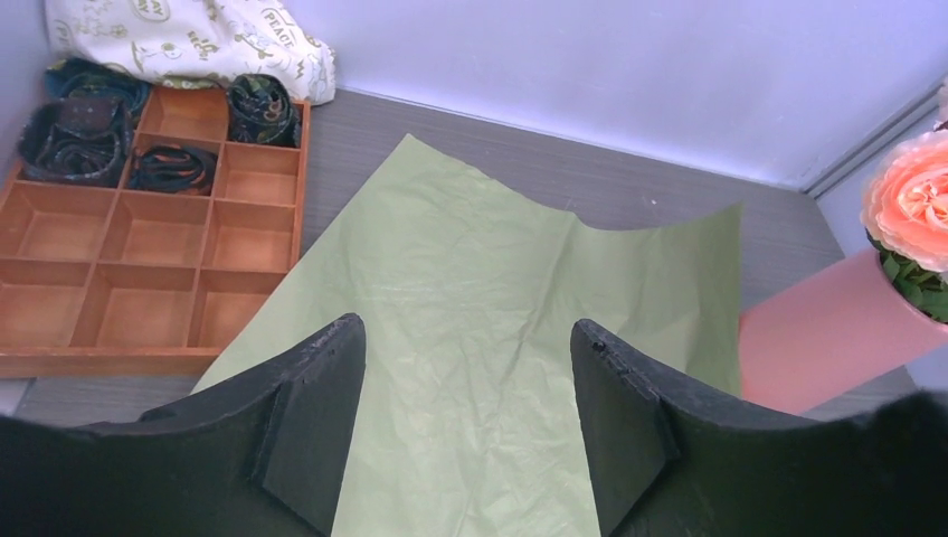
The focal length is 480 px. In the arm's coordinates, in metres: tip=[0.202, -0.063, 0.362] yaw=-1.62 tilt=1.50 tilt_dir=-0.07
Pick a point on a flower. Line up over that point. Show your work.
Flower: pixel (903, 217)
Where the gripper would land: (351, 513)
Offset right in the picture ≈ 0.255 m
Offset up in the picture ≈ 0.111 m
Picture right, in the arm's axes = (cos(yaw), sin(yaw)) = (cos(-1.62), sin(-1.62)) = (-0.049, -0.999)
Picture up, in the arm's axes = (-sin(yaw), cos(yaw)) = (0.999, -0.049)
Move = offset right × picture right + offset up × picture up = 0.255 × (-0.049, -0.999) + 0.111 × (0.999, -0.049) = (0.098, -0.260) m
Goal = tip + move = (0.202, -0.063) + (0.098, -0.260) = (0.300, -0.323) m
Length of the move = √(0.098² + (-0.260)²) = 0.278 m
Lined up already (within 0.02 m)? 0.278 ≥ 0.02, so no
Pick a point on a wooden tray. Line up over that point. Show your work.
Wooden tray: pixel (143, 273)
Where the gripper would land: (351, 513)
Offset right in the picture ≈ -0.226 m
Offset up in the picture ≈ 0.189 m
Picture right, in the arm's axes = (cos(yaw), sin(yaw)) = (cos(-1.62), sin(-1.62)) = (-0.049, -0.999)
Picture up, in the arm's axes = (-sin(yaw), cos(yaw)) = (0.999, -0.049)
Move = offset right × picture right + offset up × picture up = -0.226 × (-0.049, -0.999) + 0.189 × (0.999, -0.049) = (0.200, 0.217) m
Goal = tip + move = (0.202, -0.063) + (0.200, 0.217) = (0.402, 0.154) m
Length of the move = √(0.200² + 0.217²) = 0.295 m
Lined up already (within 0.02 m)? 0.295 ≥ 0.02, so no
